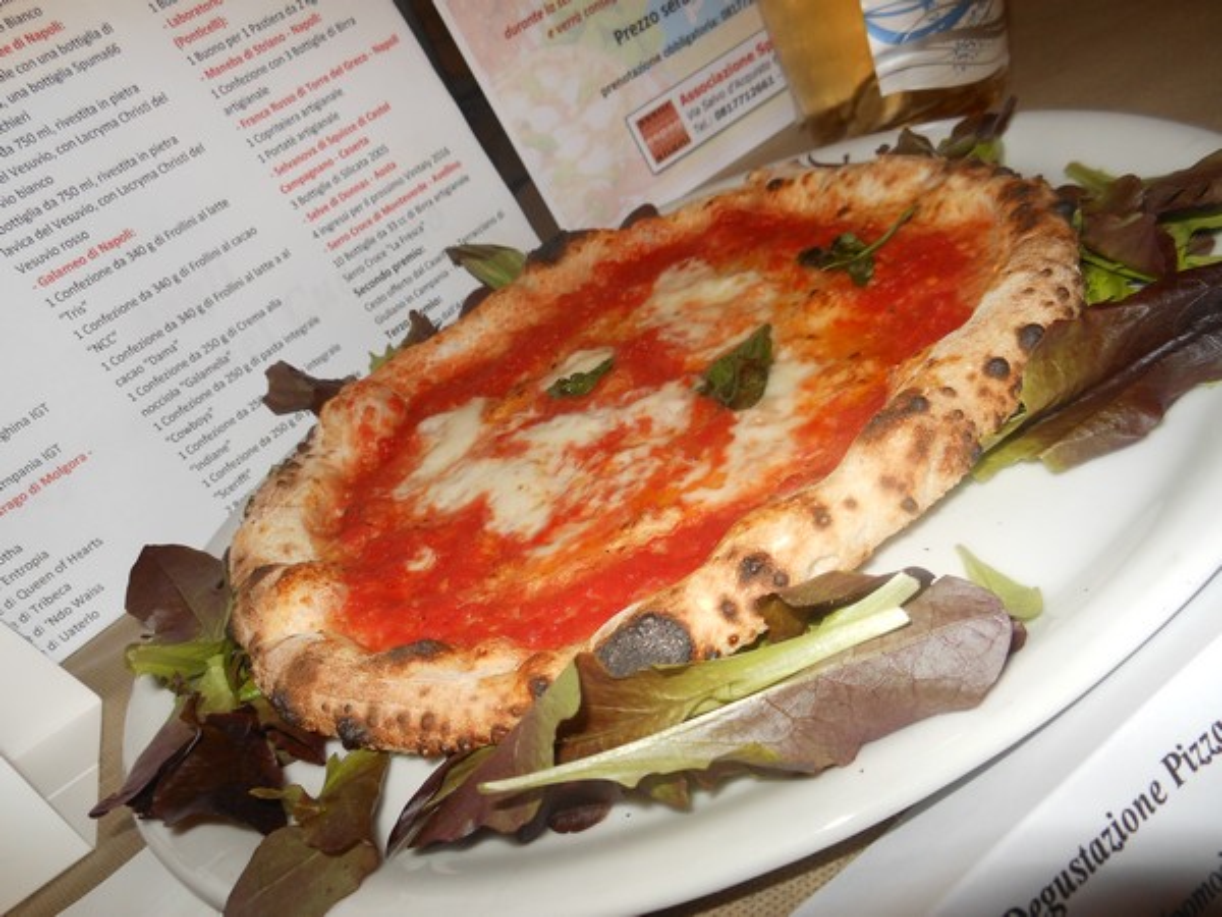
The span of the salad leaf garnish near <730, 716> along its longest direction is 15.9cm.
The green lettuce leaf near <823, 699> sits 42.8cm from the camera.
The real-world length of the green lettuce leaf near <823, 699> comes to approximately 13.5cm.
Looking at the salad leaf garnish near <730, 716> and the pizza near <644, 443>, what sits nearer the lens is the salad leaf garnish.
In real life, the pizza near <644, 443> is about 28.9cm long.
